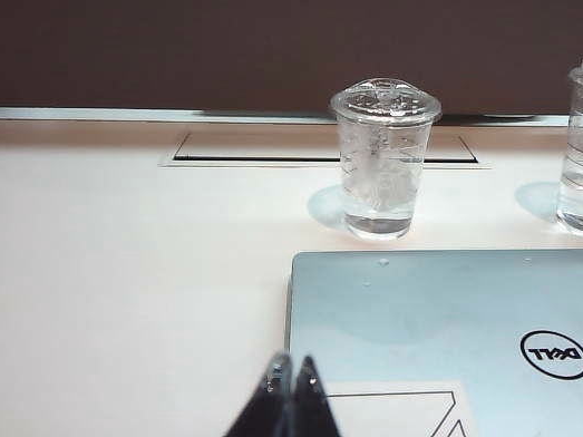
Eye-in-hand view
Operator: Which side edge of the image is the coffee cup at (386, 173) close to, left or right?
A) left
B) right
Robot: B
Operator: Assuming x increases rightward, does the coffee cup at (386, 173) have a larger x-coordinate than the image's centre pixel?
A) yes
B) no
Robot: A
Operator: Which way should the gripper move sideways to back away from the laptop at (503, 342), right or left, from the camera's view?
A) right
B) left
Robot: B
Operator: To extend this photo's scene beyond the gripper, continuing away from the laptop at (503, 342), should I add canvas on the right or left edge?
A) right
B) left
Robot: B
